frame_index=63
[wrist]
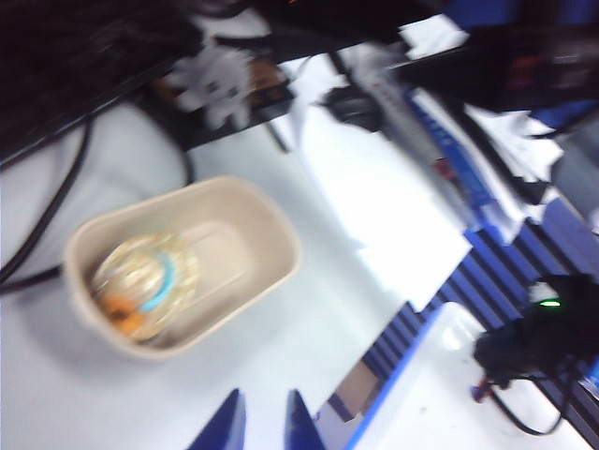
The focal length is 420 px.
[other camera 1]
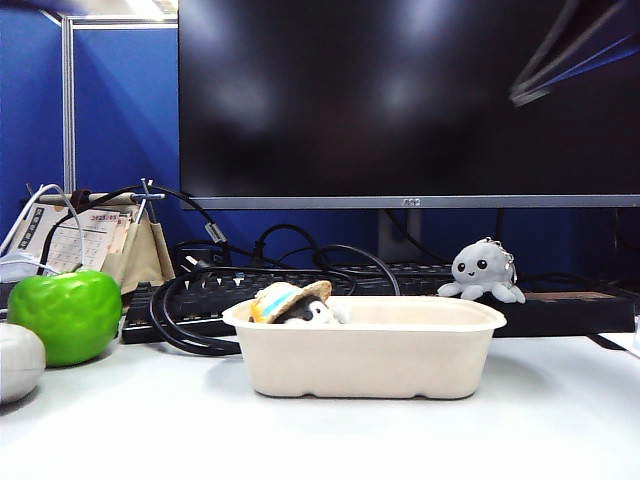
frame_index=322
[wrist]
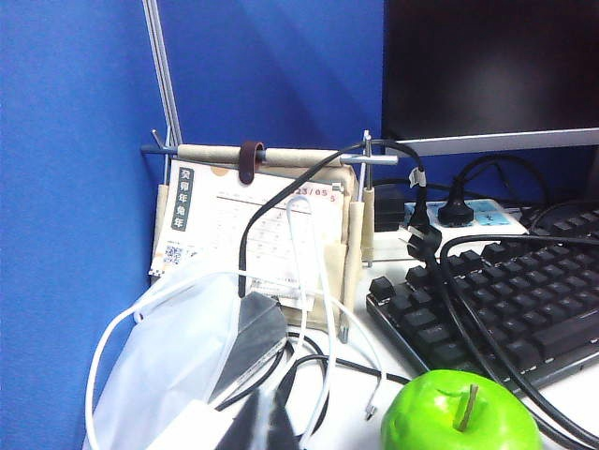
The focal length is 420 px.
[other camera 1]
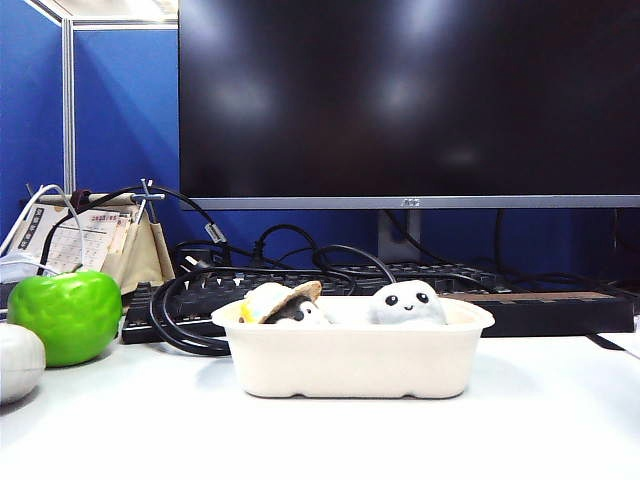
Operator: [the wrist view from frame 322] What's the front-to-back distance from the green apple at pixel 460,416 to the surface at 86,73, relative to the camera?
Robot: roughly 0.095 m
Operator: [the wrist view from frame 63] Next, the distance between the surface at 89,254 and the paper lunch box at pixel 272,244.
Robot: roughly 0.152 m
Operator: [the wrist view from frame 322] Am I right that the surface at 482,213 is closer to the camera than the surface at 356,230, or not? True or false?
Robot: false
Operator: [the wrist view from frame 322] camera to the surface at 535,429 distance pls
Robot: roughly 0.206 m
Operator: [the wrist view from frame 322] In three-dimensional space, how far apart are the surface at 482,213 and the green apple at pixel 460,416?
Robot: roughly 0.337 m
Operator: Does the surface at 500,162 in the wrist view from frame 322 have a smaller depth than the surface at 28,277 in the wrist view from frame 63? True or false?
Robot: false
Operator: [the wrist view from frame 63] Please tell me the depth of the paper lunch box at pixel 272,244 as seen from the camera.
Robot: roughly 0.391 m
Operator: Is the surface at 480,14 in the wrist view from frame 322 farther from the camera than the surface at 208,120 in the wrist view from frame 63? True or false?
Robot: false
